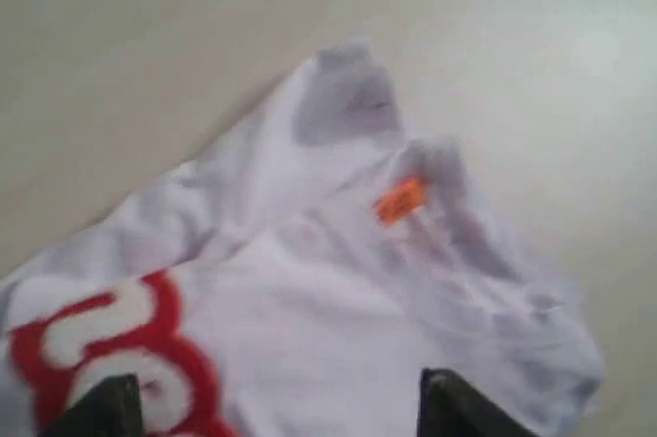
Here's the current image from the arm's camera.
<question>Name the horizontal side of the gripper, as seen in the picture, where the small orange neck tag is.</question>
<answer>right</answer>
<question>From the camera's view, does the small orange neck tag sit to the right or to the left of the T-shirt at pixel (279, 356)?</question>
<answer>right</answer>
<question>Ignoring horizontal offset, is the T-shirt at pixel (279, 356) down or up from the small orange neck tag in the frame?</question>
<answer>down</answer>
